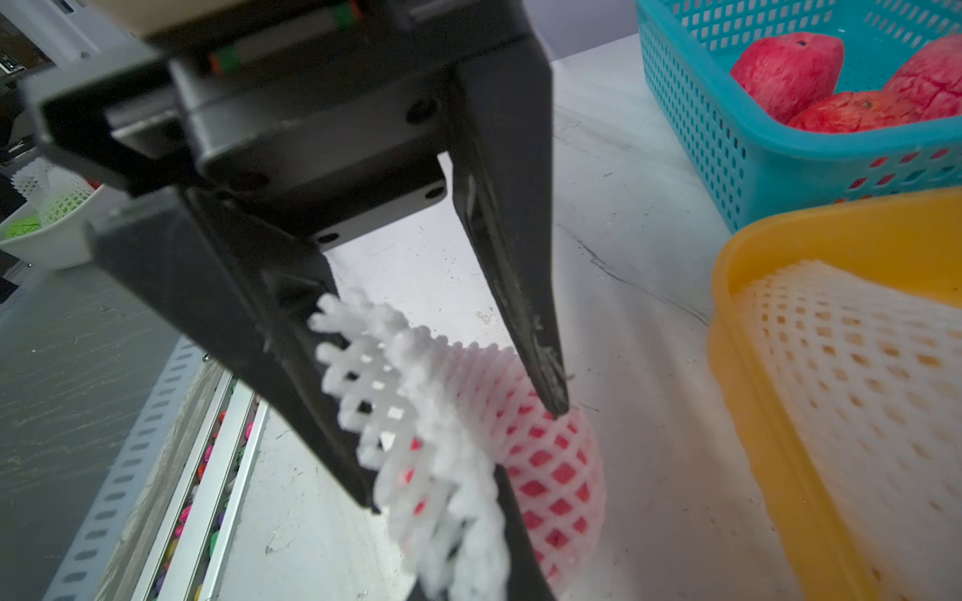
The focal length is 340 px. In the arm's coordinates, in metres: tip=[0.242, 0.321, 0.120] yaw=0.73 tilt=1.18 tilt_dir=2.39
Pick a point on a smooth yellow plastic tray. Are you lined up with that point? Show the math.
Smooth yellow plastic tray: pixel (836, 234)
Where the gripper would land if lowered vertically: (516, 539)
Gap right in the image: about 0.176 m
Gap up in the image: about 0.110 m
Image right, in the arm's axes = (cos(yaw), sin(yaw)) = (cos(0.73), sin(0.73)) = (0.745, 0.667)
Image up, in the arm's axes = (-sin(yaw), cos(yaw)) = (-0.667, 0.745)
Move = gap right * image right + gap up * image up = 0.176 * (0.745, 0.667) + 0.110 * (-0.667, 0.745) = (0.058, 0.199) m
Target = tip + move = (0.242, 0.321) + (0.058, 0.199) = (0.300, 0.520) m
Distance to move = sqrt(0.058^2 + 0.199^2) = 0.207 m
Lined up (within 0.02 m)? 0.207 >= 0.02, so no
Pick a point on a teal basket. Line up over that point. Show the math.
Teal basket: pixel (769, 168)
Where the gripper would land if lowered vertically: (516, 539)
Gap right in the image: about 0.148 m
Gap up in the image: about 0.135 m
Image right, in the arm's axes = (cos(yaw), sin(yaw)) = (cos(0.73), sin(0.73)) = (0.745, 0.667)
Image up, in the arm's axes = (-sin(yaw), cos(yaw)) = (-0.667, 0.745)
Move = gap right * image right + gap up * image up = 0.148 * (0.745, 0.667) + 0.135 * (-0.667, 0.745) = (0.020, 0.199) m
Target = tip + move = (0.242, 0.321) + (0.020, 0.199) = (0.262, 0.520) m
Distance to move = sqrt(0.020^2 + 0.199^2) = 0.200 m
Lined up before the move (within 0.02 m)? 0.200 >= 0.02, so no
